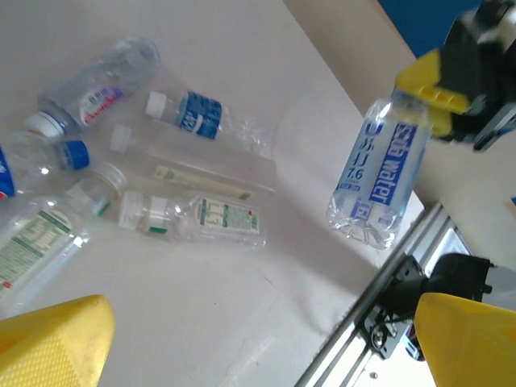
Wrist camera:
- Trimming the picture from its left side, which would disappear sooner: the blue-labelled bottle seen at (372,195) or the white-capped bottle seen at (194,215)?
- the white-capped bottle
- After the white-capped bottle seen at (194,215) and the blue-labelled bottle seen at (372,195) trade places, the blue-labelled bottle seen at (372,195) ends up on which side of where it started in the image, left or right?
- left
